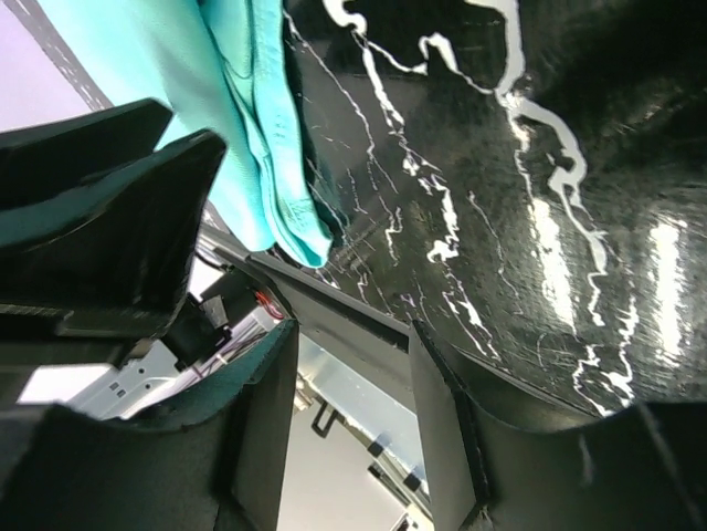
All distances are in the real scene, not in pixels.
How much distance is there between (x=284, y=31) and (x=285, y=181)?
0.274ft

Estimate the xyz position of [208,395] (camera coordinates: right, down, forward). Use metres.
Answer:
(-0.029, 0.024, 0.082)

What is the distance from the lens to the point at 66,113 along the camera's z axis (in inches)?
25.74

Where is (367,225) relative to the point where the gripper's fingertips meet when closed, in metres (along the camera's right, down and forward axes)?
(0.007, -0.042, 0.070)

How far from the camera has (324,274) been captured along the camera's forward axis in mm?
334

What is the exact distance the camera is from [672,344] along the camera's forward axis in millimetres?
124

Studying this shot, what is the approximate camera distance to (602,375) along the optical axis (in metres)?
0.160

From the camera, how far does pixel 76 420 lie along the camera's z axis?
0.125ft

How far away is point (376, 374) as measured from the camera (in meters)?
0.423

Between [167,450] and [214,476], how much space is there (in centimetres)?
1.8

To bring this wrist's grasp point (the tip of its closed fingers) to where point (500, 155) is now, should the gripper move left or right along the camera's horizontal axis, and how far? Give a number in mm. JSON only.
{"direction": "right", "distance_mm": 43}

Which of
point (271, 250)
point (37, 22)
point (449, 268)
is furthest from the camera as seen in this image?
point (37, 22)

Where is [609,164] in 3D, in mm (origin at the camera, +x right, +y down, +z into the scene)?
(59, -25, 101)

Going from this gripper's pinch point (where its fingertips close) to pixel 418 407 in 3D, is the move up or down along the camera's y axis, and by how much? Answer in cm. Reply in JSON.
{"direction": "down", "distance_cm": 2.3}

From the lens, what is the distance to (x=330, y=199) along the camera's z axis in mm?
230

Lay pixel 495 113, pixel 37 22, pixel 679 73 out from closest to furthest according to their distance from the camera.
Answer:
pixel 679 73 < pixel 495 113 < pixel 37 22

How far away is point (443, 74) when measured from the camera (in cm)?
11.9

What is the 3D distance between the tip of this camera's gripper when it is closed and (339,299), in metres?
0.214

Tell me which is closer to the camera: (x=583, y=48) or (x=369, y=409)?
(x=583, y=48)

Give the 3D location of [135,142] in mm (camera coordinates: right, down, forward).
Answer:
(-101, -58, 194)

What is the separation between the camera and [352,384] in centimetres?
57.2

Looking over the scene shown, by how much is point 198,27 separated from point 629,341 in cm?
19.4

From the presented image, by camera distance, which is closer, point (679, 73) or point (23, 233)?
point (679, 73)

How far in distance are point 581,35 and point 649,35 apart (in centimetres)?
1.2

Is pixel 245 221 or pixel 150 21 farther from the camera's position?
pixel 245 221

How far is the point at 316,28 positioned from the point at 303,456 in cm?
236.0

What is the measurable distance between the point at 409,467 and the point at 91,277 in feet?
2.393
